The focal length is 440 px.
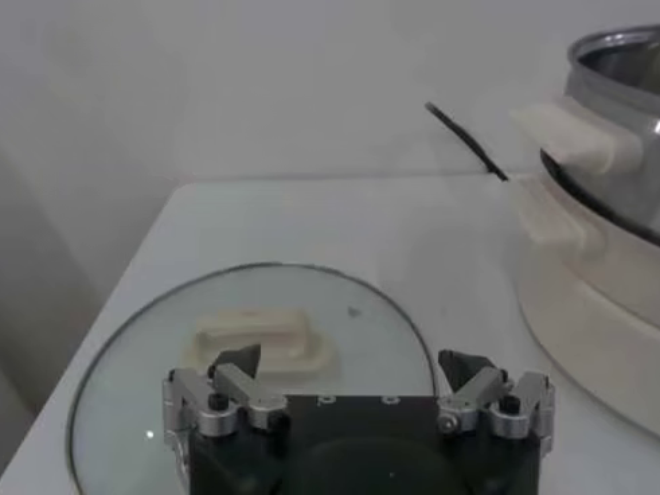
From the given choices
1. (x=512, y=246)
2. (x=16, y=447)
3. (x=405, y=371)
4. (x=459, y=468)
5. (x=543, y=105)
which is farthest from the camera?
(x=16, y=447)

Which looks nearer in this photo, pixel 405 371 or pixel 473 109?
pixel 405 371

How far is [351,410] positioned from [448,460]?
0.038 meters

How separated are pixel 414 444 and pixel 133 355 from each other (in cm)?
31.0

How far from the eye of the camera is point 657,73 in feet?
1.217

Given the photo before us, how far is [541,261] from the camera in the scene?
14.55 inches

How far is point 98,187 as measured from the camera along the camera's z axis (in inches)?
24.76

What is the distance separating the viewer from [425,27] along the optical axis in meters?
0.520

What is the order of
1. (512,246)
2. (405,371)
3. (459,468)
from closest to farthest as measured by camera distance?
(459,468) < (405,371) < (512,246)

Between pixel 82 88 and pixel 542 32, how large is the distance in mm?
567

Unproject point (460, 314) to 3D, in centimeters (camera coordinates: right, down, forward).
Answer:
(12.4, 6.3, 42.1)

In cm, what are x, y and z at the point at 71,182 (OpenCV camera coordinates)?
(-36.6, -9.2, 62.2)

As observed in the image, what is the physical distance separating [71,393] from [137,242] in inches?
14.41

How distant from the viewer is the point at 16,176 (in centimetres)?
61.4

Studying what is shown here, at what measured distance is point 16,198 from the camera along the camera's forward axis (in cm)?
63.3

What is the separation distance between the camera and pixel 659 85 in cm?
37.4

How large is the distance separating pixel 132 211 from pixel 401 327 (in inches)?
17.89

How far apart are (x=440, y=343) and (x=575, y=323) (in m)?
0.110

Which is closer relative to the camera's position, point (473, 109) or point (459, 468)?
point (459, 468)

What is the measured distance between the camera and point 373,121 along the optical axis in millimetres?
587

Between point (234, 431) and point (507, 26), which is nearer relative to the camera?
point (234, 431)

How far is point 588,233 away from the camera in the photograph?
28.7cm

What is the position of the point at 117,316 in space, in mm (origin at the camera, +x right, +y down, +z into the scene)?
(-203, 66, 419)
